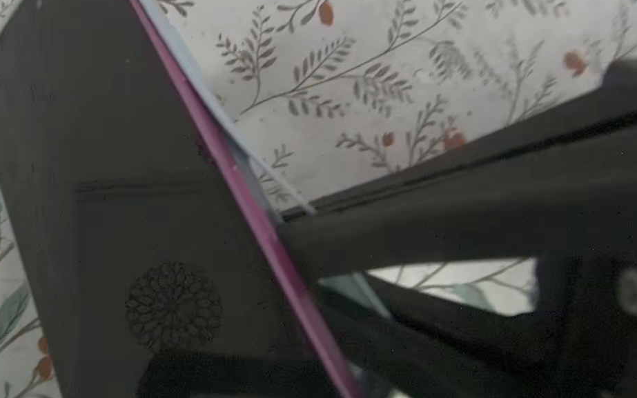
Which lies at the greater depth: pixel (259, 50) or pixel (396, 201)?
pixel (259, 50)

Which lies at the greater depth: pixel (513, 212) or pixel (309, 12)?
pixel (309, 12)

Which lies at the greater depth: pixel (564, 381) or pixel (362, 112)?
pixel (362, 112)

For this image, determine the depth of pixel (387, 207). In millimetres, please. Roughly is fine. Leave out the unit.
93

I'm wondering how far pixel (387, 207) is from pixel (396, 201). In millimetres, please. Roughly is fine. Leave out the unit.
2

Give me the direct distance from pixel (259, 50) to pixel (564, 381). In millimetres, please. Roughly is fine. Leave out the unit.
155

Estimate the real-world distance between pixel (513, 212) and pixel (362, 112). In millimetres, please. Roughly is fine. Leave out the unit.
142

